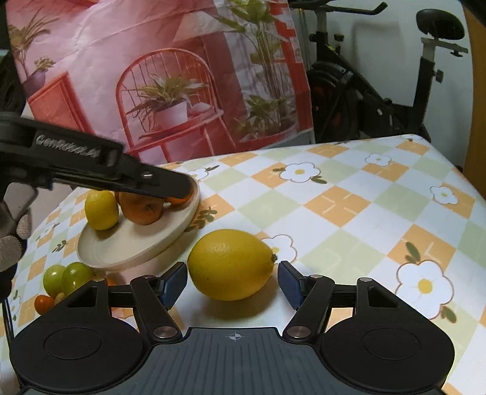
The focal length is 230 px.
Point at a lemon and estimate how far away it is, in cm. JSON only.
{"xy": [230, 263], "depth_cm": 13.2}
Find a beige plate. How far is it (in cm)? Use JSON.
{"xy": [129, 244], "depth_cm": 27.7}
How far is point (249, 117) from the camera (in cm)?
100.8
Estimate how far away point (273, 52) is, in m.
0.879
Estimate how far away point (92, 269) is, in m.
0.219
